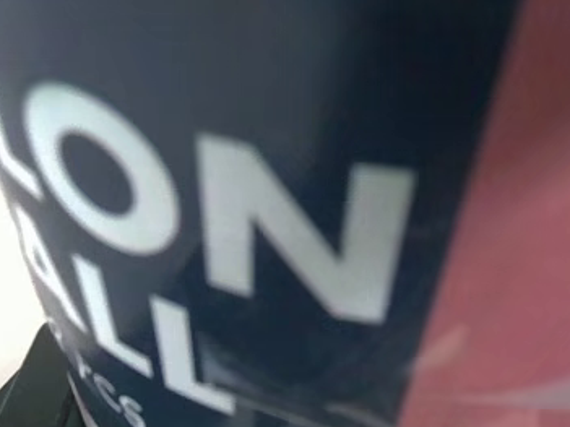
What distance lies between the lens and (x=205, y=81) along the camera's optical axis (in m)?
0.039

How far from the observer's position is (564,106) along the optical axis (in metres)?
0.038

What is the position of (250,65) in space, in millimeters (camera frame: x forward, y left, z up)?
(38, 2, 8)

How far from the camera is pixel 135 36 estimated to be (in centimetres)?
3.9

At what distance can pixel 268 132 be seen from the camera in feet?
0.131

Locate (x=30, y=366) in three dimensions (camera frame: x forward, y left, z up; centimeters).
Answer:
(6.6, 2.7, -1.6)

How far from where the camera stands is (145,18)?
0.127ft

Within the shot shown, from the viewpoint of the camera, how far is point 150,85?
41mm

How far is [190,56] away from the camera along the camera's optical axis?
39 mm

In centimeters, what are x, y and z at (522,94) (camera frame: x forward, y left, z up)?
(3.8, -1.4, 0.7)

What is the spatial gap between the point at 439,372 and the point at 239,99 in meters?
0.026

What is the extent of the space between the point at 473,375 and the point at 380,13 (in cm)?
2.9

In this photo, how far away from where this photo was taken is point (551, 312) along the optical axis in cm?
4.6

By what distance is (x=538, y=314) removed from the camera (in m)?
0.046
